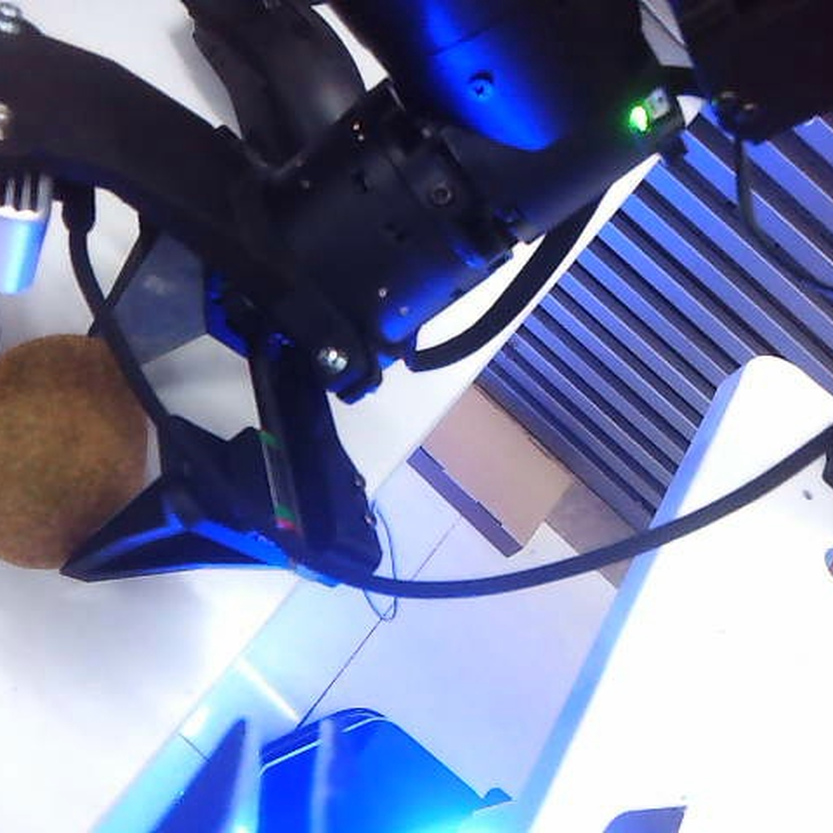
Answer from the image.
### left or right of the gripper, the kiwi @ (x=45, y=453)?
Left.

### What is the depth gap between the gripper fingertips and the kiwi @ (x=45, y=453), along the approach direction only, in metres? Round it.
0.12 metres.

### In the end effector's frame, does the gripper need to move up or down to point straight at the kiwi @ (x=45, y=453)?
Down.

